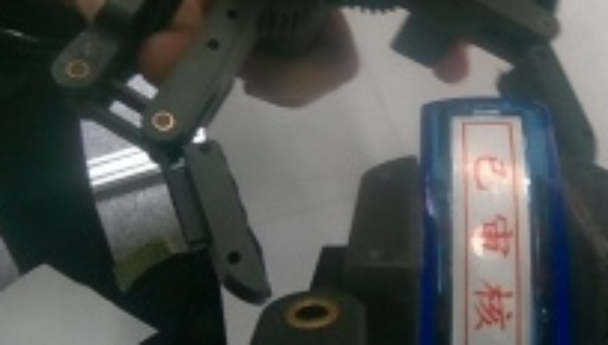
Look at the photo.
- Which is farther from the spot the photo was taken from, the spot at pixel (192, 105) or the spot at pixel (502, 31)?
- The spot at pixel (502, 31)
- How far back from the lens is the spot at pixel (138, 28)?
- 16.8 cm
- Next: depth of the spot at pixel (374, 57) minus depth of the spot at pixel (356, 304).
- 34.7 cm
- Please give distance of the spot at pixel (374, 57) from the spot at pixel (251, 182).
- 11.9 cm
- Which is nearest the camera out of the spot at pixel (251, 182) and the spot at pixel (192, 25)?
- The spot at pixel (192, 25)
